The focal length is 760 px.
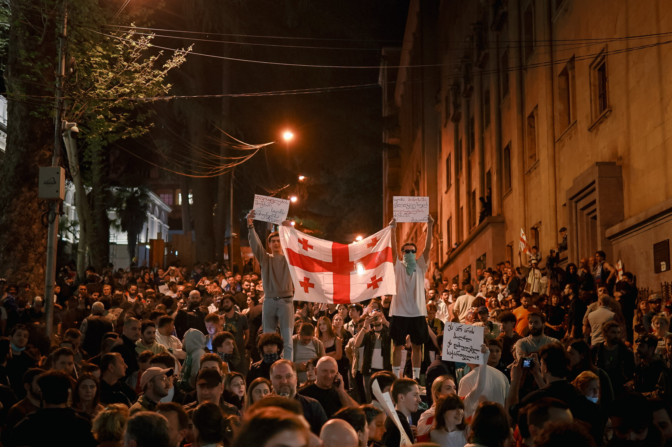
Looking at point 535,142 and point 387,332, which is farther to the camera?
point 535,142

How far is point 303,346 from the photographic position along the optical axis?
12.0 m

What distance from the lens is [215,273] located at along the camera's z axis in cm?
3075

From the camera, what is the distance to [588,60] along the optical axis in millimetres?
21047

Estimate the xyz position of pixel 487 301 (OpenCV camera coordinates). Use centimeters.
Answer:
(380, 196, 1911)

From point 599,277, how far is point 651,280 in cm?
117

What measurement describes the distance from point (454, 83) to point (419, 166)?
54.5 ft

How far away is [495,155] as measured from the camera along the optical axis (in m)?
32.0

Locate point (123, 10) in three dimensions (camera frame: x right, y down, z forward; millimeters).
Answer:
(-6993, -6993, 25000)

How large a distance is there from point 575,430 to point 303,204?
166 feet

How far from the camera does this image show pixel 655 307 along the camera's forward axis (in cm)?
1370

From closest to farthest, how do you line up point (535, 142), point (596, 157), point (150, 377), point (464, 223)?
point (150, 377)
point (596, 157)
point (535, 142)
point (464, 223)

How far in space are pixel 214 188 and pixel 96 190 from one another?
9.78 m

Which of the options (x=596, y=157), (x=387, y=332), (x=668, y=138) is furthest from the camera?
(x=596, y=157)

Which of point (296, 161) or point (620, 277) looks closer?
point (620, 277)

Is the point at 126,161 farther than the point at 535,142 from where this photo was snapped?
Yes

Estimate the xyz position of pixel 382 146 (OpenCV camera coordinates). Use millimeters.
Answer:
(4274, -7051, 69375)

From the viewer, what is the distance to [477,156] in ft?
119

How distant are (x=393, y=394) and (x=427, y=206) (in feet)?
19.8

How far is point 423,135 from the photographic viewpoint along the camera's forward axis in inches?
2162

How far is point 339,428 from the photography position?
5.01m

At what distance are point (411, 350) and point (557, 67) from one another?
14.9m

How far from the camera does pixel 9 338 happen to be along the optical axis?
11.7 m
